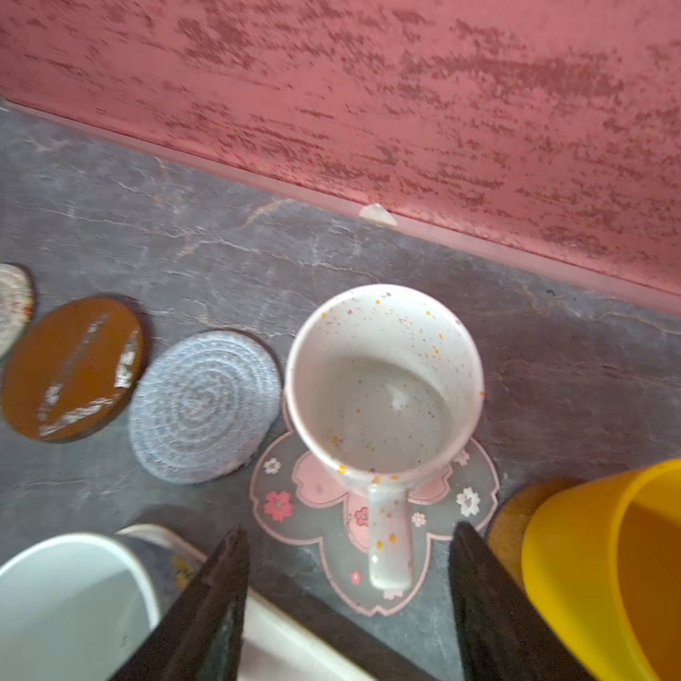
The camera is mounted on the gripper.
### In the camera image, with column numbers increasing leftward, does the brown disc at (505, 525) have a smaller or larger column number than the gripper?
smaller

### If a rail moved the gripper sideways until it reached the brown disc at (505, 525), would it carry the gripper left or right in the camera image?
right

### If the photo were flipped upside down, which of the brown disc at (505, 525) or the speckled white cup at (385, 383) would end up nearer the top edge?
the brown disc

